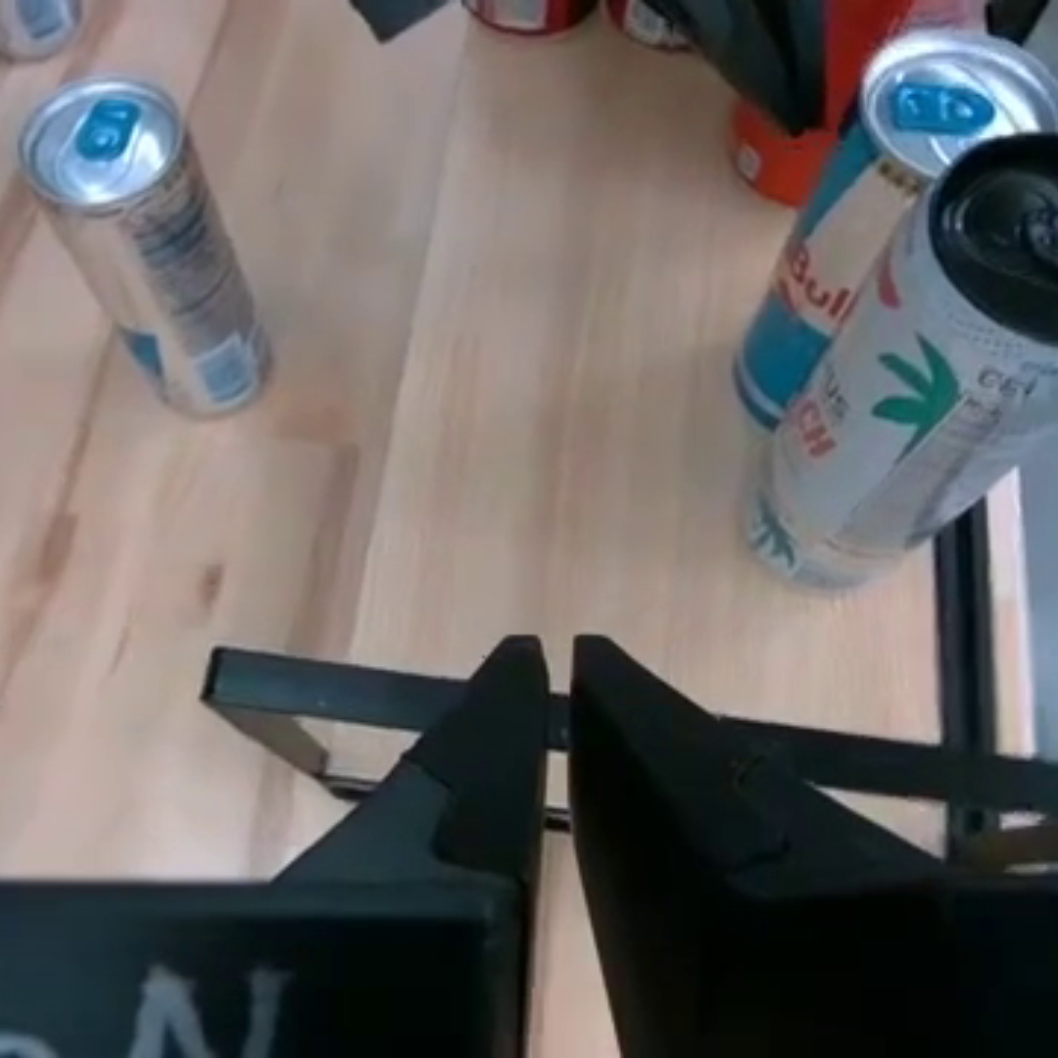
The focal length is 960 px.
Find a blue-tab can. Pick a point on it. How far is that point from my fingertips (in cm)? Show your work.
Where the fingertips would meet: pixel (572, 682), depth ~ 10.9 cm
Blue-tab can: pixel (110, 160), depth ~ 29.0 cm
Forward = object depth - fingertip depth = 29.0 - 10.9 = 18.1 cm
Right of the fingertips ~ -12.3 cm
Down from the fingertips ~ -12.8 cm
Distance = sqrt(forward**2 + right**2 + down**2) = sqrt(18.1**2 + (-12.3)**2 + (-12.8)**2) = 25.4 cm
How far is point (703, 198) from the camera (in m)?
0.39
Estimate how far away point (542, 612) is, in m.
0.32
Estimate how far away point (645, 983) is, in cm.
7.4
